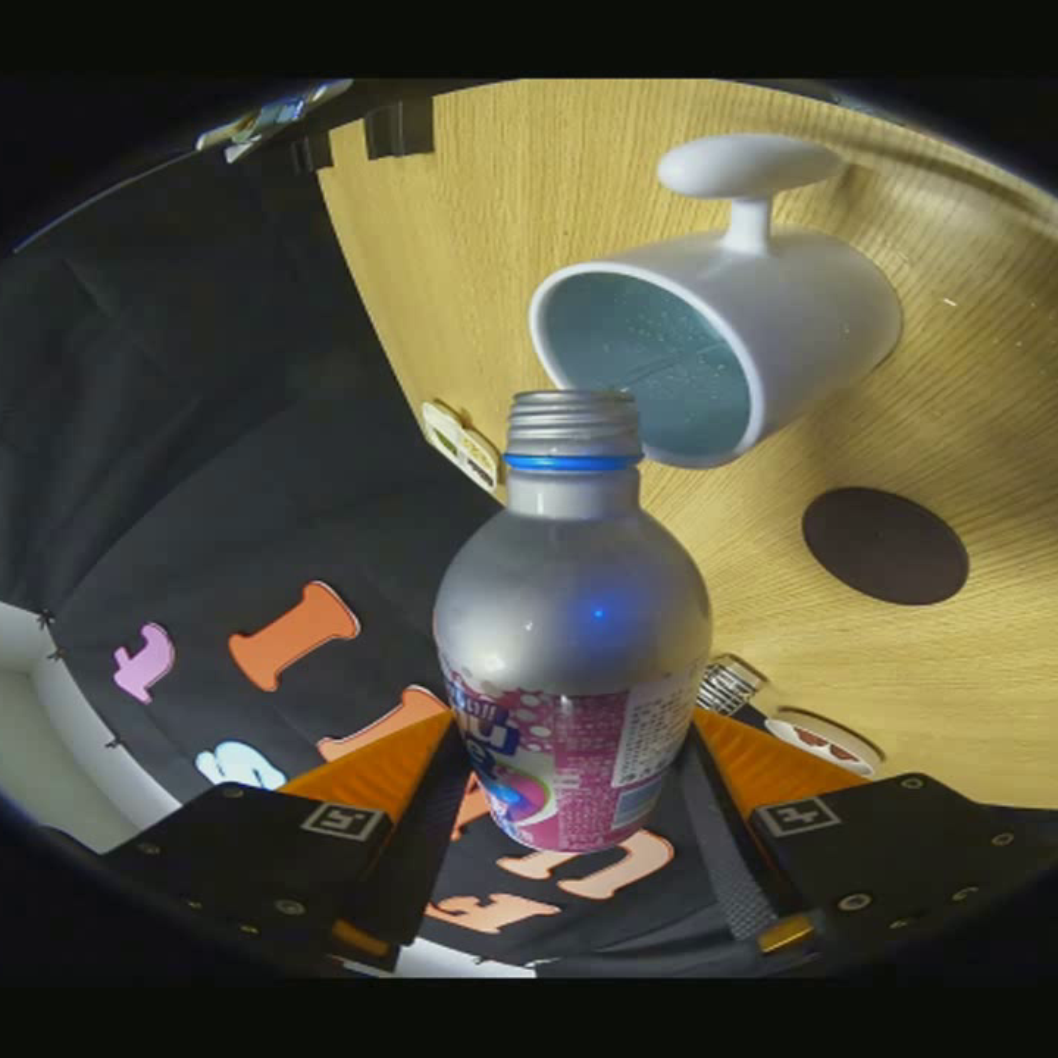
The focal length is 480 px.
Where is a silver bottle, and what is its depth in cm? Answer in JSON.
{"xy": [573, 614], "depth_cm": 8.9}
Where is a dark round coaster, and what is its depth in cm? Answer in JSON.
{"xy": [879, 541], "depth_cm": 17.4}
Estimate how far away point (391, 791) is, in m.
0.092
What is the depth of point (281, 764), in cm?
63.3
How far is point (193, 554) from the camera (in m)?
0.688
